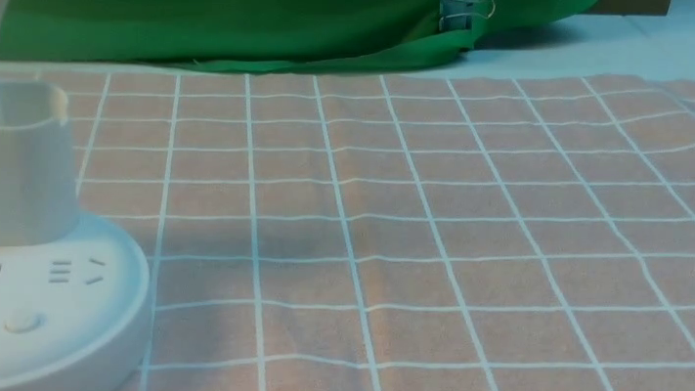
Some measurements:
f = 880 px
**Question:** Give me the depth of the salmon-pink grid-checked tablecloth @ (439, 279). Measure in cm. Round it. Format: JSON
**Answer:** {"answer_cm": 43}

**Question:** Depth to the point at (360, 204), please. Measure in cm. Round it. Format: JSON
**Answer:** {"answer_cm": 48}

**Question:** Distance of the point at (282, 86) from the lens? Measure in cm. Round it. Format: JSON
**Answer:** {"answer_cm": 61}

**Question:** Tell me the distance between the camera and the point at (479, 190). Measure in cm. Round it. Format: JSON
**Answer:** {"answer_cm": 51}

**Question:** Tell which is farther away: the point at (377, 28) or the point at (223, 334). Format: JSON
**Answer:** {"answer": "point at (377, 28)"}

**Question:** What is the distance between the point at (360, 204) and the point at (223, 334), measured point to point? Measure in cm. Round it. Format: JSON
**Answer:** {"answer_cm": 13}

